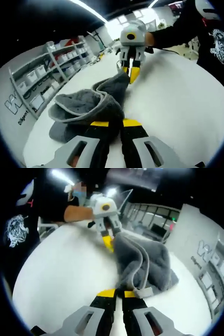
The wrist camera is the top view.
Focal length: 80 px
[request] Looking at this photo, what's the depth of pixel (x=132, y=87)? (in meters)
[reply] ~0.229 m
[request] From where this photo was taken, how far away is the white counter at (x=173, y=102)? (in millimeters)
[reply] ~120 mm
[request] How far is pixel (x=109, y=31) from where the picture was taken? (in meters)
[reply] ~4.958 m
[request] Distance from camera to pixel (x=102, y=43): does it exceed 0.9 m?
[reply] Yes
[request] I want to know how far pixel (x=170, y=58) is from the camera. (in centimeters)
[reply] ~24.9 cm
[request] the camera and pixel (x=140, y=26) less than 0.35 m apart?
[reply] Yes
